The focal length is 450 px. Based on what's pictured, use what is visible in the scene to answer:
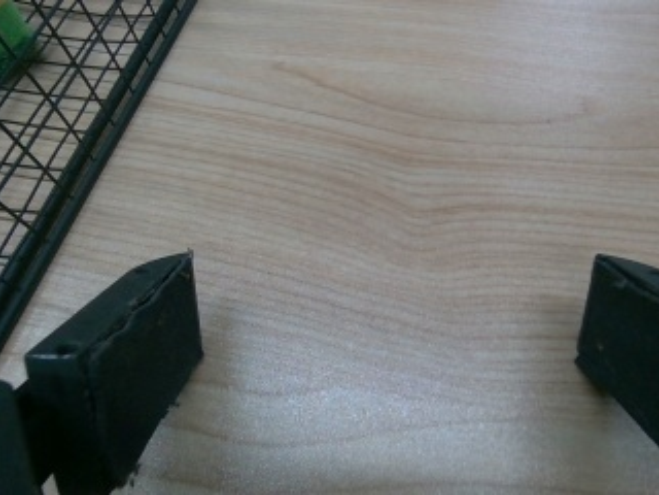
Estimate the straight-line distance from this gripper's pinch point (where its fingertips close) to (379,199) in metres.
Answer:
0.020

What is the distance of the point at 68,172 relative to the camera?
0.397ft

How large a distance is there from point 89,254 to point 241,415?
0.056m

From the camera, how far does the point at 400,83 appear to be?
5.37 inches

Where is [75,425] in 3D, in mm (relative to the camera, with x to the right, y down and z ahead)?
(-32, 23, 58)

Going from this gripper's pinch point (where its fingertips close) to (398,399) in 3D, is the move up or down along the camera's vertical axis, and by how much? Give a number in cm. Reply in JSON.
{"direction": "down", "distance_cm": 2.5}

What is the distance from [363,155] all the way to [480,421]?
7.3cm

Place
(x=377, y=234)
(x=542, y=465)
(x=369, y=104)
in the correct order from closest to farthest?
(x=542, y=465), (x=377, y=234), (x=369, y=104)

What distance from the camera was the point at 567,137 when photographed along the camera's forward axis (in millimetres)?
124

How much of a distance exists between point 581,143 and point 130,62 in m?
0.137

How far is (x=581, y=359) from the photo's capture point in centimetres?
9.3

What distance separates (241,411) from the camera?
3.70 inches

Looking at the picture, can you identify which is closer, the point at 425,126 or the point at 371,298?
the point at 371,298

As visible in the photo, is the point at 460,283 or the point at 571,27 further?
the point at 571,27

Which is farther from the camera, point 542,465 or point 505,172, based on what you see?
point 505,172

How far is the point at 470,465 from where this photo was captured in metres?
0.087

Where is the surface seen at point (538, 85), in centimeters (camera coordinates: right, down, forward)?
(6.4, -5.0, 13.4)

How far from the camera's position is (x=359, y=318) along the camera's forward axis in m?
0.102

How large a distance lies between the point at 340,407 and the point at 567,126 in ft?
0.329

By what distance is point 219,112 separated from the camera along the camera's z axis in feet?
0.440

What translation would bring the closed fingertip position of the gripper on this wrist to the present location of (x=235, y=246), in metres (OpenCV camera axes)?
(-0.038, -0.007, 0.001)

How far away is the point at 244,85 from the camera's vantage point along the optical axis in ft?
0.456

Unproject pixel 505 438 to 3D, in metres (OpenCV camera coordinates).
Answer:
(0.036, 0.039, 0.089)

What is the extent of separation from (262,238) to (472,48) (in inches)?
3.68

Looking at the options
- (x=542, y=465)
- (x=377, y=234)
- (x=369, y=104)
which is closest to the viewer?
(x=542, y=465)

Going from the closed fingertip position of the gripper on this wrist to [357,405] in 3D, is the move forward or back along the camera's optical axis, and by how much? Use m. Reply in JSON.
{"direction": "back", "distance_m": 0.018}

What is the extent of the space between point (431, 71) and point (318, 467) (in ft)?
0.379
